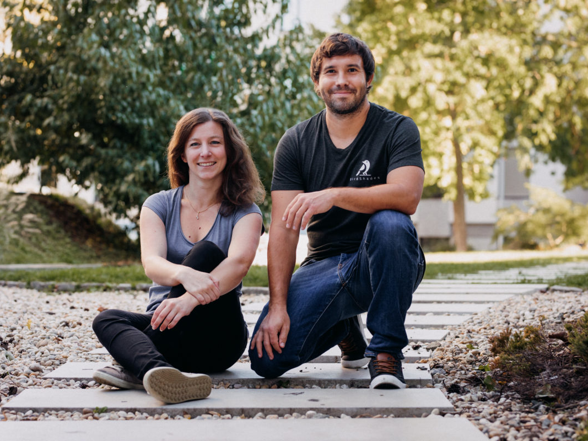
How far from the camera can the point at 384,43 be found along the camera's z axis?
43.8 ft

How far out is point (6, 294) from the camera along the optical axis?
5561mm

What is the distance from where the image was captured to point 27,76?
10236 mm

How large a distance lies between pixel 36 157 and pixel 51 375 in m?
8.77

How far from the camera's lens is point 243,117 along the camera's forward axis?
9411 millimetres

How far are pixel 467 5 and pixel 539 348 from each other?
11995 millimetres

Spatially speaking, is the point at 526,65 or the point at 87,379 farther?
the point at 526,65

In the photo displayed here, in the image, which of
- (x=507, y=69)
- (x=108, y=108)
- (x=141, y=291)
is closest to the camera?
(x=141, y=291)

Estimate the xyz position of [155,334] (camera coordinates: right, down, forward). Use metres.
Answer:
(-0.55, 0.45, 2.48)

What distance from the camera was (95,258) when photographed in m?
10.5

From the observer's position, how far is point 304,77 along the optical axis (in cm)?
1001

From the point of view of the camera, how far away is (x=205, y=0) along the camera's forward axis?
967 cm

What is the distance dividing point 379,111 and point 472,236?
18.4m

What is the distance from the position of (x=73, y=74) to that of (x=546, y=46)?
954cm

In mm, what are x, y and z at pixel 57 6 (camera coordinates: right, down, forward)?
(-3484, -3148, 9242)

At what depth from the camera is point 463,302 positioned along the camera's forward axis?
16.4 feet

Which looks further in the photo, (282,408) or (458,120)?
(458,120)

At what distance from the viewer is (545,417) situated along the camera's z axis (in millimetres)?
2002

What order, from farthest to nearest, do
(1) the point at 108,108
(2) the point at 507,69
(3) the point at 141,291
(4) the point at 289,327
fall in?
1. (2) the point at 507,69
2. (1) the point at 108,108
3. (3) the point at 141,291
4. (4) the point at 289,327

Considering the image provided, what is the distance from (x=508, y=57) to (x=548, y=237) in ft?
16.2

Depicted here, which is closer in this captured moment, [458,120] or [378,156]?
[378,156]

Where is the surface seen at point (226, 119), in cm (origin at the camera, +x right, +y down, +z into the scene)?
(-30, -45, 285)

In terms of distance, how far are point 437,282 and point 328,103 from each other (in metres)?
4.22
